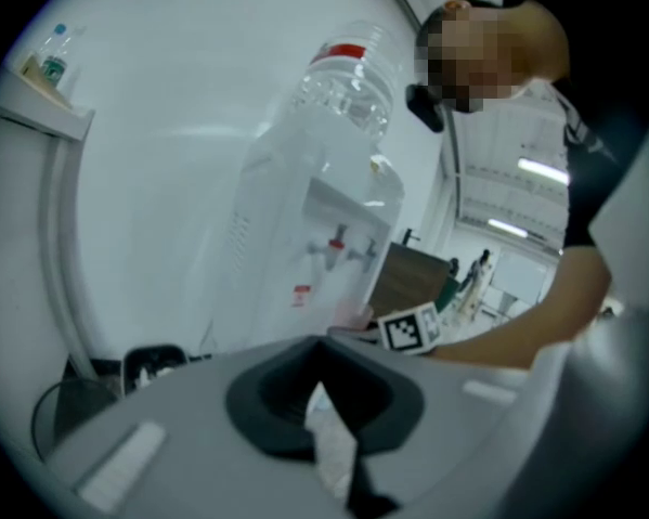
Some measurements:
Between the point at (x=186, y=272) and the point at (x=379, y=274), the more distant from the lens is the point at (x=379, y=274).
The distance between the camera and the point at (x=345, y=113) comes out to 0.265 m.
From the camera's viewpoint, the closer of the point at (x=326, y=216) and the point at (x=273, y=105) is the point at (x=326, y=216).
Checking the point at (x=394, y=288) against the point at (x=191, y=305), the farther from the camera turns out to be the point at (x=394, y=288).
